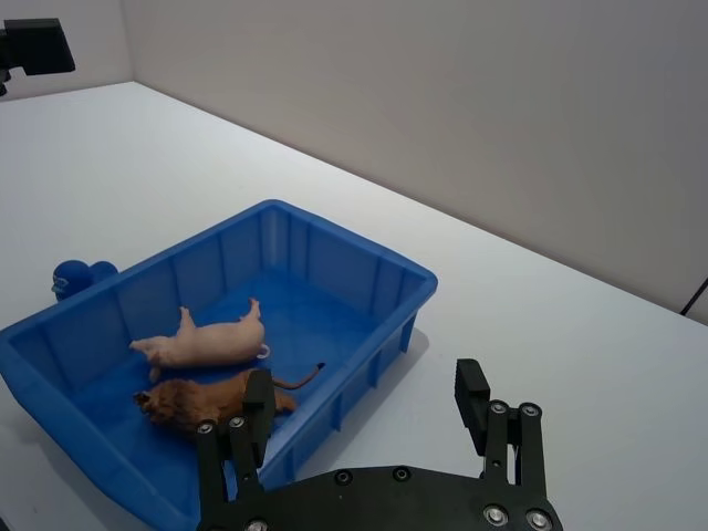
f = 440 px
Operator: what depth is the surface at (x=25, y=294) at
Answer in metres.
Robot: 0.377 m.
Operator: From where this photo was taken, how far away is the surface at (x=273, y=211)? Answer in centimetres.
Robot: I'd estimate 40.1 cm.
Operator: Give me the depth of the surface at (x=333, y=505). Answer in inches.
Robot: The surface at (x=333, y=505) sits about 4.1 in away.
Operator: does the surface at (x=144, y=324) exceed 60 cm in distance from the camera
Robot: No.
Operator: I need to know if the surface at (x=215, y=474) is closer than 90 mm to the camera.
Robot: No.
